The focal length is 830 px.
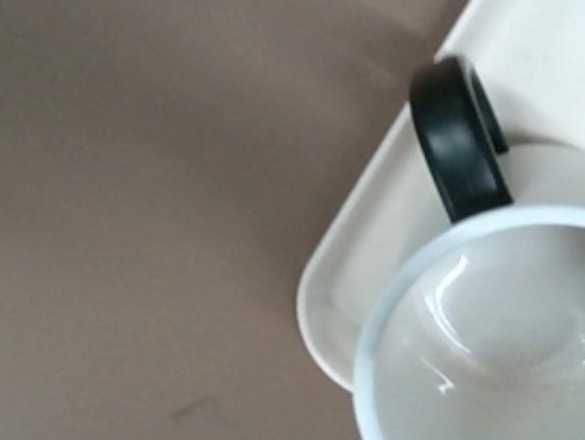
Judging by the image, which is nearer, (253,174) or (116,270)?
(253,174)

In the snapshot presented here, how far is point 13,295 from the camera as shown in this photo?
318 millimetres

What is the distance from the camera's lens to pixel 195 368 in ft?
1.021

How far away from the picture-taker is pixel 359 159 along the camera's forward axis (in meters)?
0.274

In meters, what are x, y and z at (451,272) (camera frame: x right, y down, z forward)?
(0.053, 0.017, 0.270)

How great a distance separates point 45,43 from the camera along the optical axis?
0.938 feet

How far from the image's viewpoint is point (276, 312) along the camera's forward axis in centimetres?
29.7

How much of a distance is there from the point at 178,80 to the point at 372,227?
8.0 cm

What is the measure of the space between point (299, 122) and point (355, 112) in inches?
0.74

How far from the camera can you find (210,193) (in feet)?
0.948

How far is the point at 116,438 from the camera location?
1.075 feet

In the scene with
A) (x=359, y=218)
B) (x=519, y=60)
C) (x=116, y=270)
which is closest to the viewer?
(x=519, y=60)

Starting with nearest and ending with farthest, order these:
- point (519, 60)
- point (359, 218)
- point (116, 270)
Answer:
point (519, 60) → point (359, 218) → point (116, 270)

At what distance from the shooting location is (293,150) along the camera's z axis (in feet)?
0.912

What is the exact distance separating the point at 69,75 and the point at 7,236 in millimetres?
64

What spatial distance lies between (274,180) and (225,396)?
0.281 feet

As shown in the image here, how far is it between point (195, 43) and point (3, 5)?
0.213ft

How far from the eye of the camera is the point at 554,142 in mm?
252

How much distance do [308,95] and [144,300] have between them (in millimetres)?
97

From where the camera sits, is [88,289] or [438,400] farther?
[88,289]

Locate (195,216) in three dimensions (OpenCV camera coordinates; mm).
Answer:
(-32, -1, 293)

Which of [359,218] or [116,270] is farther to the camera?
[116,270]

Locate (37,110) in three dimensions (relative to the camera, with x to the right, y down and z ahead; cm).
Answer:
(-8.5, -3.7, 29.4)
